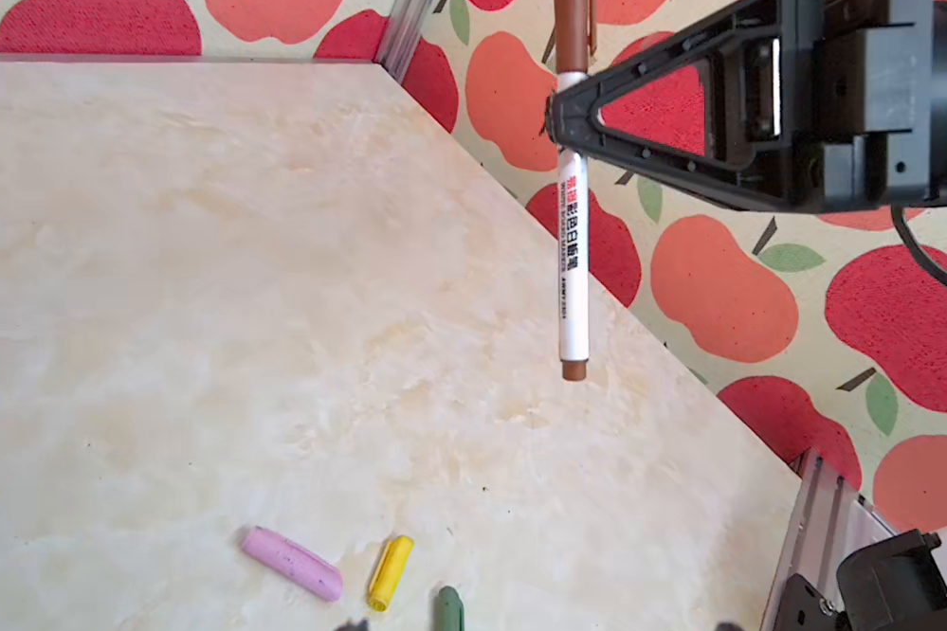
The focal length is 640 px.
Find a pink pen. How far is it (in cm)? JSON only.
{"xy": [278, 551], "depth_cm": 34.4}
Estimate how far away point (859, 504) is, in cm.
71.9
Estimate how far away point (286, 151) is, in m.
0.61
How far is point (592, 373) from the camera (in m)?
0.62
